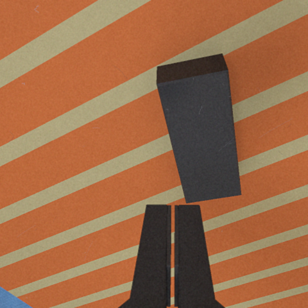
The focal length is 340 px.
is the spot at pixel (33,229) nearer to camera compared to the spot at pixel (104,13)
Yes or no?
No

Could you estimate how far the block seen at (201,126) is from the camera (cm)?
Approximately 16.0 cm

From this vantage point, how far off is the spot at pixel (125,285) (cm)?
Approximately 28.0 cm

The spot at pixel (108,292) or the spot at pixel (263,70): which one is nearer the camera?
The spot at pixel (263,70)

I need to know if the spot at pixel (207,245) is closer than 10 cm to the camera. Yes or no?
No

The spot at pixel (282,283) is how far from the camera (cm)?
Approximately 27.6 cm

